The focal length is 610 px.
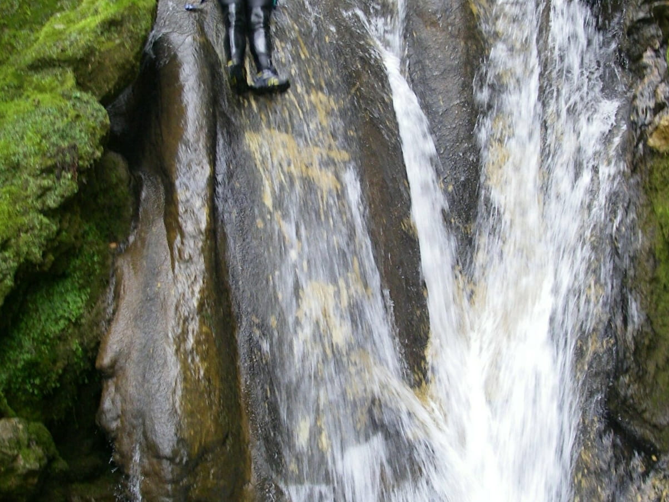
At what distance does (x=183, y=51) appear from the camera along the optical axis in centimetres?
490

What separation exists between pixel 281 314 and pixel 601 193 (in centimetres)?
292

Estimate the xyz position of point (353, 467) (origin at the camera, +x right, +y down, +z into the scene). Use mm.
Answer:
(139, 1619, 4606)

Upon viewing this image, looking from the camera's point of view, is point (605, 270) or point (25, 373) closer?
point (25, 373)

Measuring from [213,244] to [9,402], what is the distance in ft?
5.56

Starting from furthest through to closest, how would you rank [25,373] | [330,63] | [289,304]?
[330,63] > [289,304] > [25,373]

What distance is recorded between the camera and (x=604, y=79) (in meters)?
5.77

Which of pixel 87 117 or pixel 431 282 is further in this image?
pixel 431 282

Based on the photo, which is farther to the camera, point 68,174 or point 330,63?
point 330,63

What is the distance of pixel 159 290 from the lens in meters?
4.36

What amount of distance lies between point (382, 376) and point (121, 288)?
2135 mm

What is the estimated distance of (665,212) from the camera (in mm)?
4834

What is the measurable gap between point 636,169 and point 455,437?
2661 millimetres

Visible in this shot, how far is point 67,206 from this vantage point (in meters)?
4.26

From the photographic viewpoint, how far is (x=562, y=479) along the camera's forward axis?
4.84 m

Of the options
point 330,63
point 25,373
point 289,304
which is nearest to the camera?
point 25,373

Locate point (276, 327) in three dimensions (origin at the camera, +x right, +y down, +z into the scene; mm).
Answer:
(-445, 590, 4718)

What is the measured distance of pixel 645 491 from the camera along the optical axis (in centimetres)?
470

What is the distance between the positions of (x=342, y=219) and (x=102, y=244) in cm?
196

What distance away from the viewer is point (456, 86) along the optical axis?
616cm

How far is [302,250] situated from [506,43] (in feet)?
10.4

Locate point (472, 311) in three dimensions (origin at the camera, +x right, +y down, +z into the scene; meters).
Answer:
(1.25, 0.55, 5.60)

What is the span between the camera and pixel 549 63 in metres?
6.06
